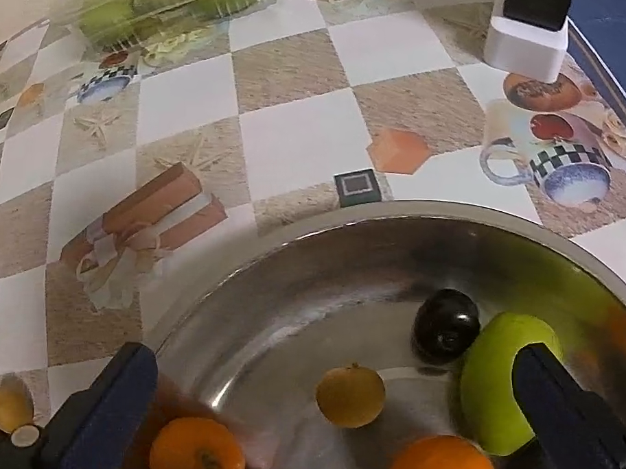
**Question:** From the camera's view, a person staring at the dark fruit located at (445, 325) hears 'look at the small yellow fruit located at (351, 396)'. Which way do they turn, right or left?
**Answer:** left

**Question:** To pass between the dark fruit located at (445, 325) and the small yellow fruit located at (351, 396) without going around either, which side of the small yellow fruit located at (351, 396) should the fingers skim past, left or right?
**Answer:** right

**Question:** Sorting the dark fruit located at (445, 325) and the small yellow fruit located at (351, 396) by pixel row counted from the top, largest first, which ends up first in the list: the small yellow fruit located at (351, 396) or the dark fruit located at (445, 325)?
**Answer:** the small yellow fruit

